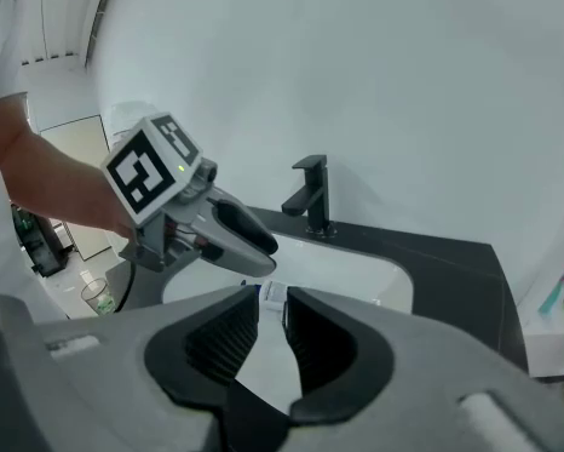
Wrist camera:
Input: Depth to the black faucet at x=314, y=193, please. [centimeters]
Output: It's about 35.4 centimeters away.
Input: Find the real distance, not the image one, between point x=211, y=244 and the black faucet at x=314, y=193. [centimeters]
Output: approx 24.2 centimeters
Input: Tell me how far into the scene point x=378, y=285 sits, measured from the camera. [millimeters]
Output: I'd estimate 355 millimeters.
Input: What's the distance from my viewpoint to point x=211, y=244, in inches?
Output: 6.6 inches from the camera.
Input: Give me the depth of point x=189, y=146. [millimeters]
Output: It's 155 millimeters away.
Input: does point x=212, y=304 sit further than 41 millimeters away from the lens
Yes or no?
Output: Yes.
